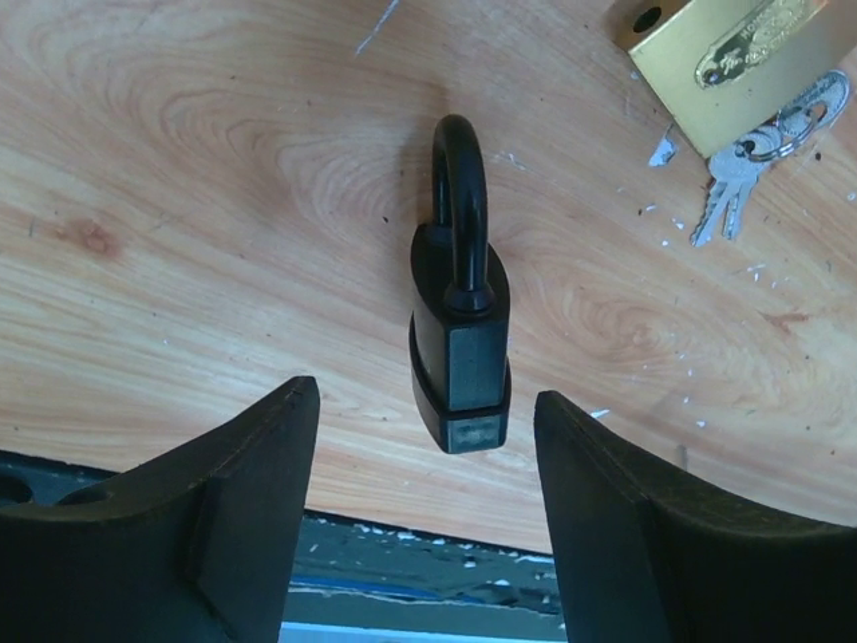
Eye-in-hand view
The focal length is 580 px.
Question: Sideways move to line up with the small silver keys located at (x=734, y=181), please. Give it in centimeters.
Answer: right 9.8

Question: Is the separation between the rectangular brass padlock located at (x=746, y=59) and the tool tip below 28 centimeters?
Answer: Yes.

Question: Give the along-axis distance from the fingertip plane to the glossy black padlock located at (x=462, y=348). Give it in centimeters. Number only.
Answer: 0.9

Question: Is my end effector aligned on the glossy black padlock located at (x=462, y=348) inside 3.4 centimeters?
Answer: Yes.

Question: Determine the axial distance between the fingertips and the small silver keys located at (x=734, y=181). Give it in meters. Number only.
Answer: 0.075

